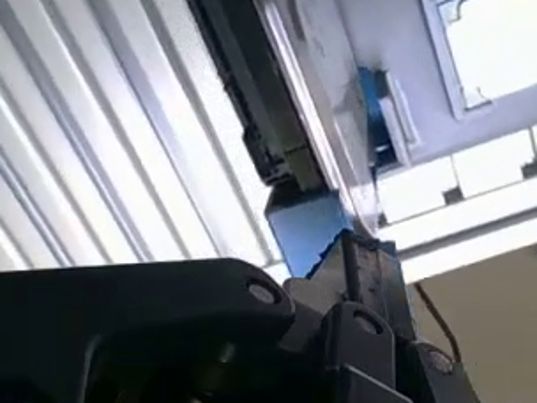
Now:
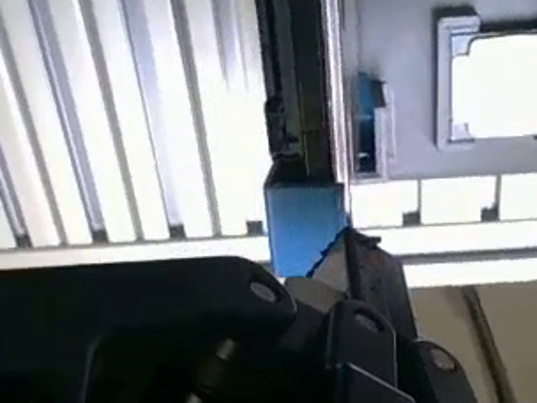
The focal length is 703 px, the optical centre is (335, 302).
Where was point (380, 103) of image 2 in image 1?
[384, 93]
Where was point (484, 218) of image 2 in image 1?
[527, 175]
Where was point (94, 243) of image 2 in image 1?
hidden
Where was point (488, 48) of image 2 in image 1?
[479, 6]
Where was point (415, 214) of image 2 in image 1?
[456, 190]
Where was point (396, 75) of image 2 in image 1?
[396, 59]
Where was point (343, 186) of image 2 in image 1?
[340, 191]
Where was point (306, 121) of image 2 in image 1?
[286, 140]
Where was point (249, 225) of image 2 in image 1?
hidden
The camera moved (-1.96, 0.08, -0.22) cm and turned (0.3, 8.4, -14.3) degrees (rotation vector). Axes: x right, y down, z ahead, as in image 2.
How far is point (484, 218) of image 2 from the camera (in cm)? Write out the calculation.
In image 1: (527, 175)
Lens distortion: small
Corrected for the turn = (527, 175) rotated by (-0.3, -8.4, 14.3) degrees = (445, 220)
Disparity in x = 445 - 484 = -39 px
Pixels from centre = 445 - 335 = 110 px
Depth = (focal length * move right - pixels from centre * move ahead) / disparity = (703 * (-1.96) - 110 * (-0.22)) / (-39) = (-1377.88 - (-24.2)) / (-39) = -1353.68 / (-39) = 34.7 cm
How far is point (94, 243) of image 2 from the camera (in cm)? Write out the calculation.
In image 1: hidden, so can't triangulate
Depth by eye ~ 36.5 cm
